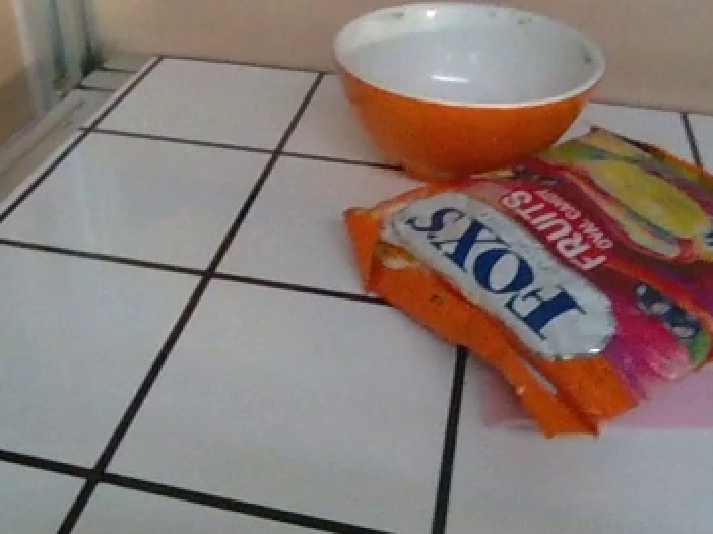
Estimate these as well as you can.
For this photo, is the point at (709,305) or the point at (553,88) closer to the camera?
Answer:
Weighing the point at (709,305) against the point at (553,88) for camera distance, the nearer is the point at (709,305).
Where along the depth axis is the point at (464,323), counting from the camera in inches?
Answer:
The point at (464,323) sits 10.6 in from the camera.
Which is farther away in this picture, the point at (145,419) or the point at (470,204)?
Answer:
Ranking the point at (145,419) and the point at (470,204) by depth, the farther comes out as the point at (470,204).
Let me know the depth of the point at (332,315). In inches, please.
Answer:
The camera's distance to the point at (332,315) comes out to 11.6 in.
